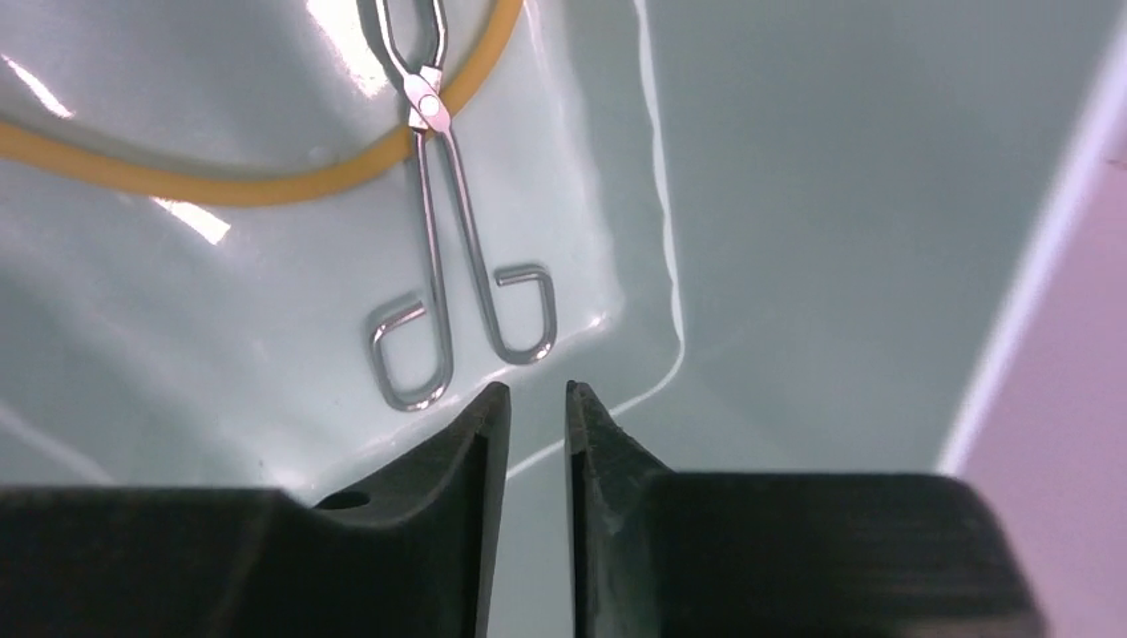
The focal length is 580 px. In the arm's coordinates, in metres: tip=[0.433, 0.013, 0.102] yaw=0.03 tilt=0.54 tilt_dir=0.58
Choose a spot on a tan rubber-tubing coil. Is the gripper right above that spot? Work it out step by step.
Tan rubber-tubing coil: at (29, 149)
Going straight down, the gripper lands at: (441, 265)
Offset right in the image ≈ -0.095 m
Offset up in the image ≈ 0.056 m
Image right, in the arm's axes = (cos(yaw), sin(yaw)) = (cos(0.03), sin(0.03)) = (1.000, 0.030)
Image up, in the arm's axes = (-sin(yaw), cos(yaw)) = (-0.030, 1.000)
Move = offset right × image right + offset up × image up = -0.095 × (1.000, 0.030) + 0.056 × (-0.030, 1.000) = (-0.097, 0.053) m
Target = tip + move = (0.433, 0.013) + (-0.097, 0.053) = (0.336, 0.066) m
Distance to move = √((-0.097)² + 0.053²) = 0.111 m
Lined up (within 0.02 m)? 0.111 ≥ 0.02, so no
